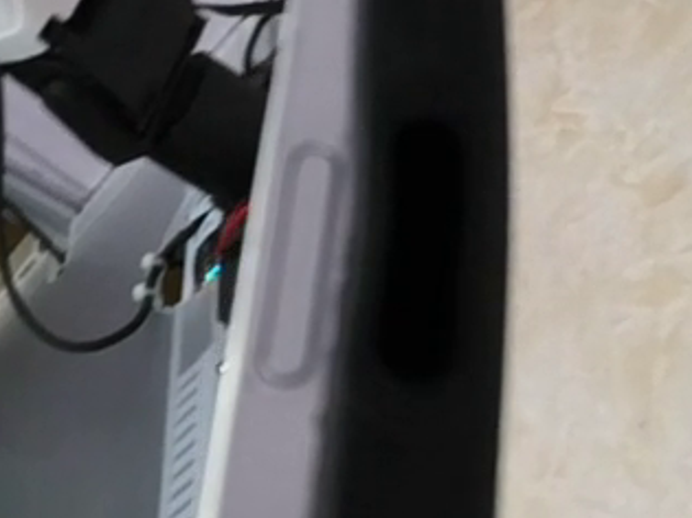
Operator: Please determine whether the surface at (49, 137) is closer to the camera than the surface at (42, 470).
Robot: no
Operator: What depth would a depth sensor at the camera report for the surface at (119, 286) in mm?
Robot: 694 mm
Operator: What is the range offset of the surface at (565, 227) behind the surface at (629, 422) in mm?
Robot: 66 mm
Operator: Camera distance of the surface at (585, 69) in mm?
Robot: 404 mm
Operator: Report the point-to-point distance between the surface at (565, 227) and the surface at (119, 286). Use mm.
Robot: 390 mm
Operator: Camera-to-surface at (519, 211) range in mm?
Robot: 397 mm
Operator: Could you tell me how far apart the surface at (49, 137) and the surface at (585, 69) really are in mm?
Robot: 525 mm
Operator: Calculate the distance from the surface at (42, 470) to the surface at (519, 211). Use mm.
Robot: 378 mm
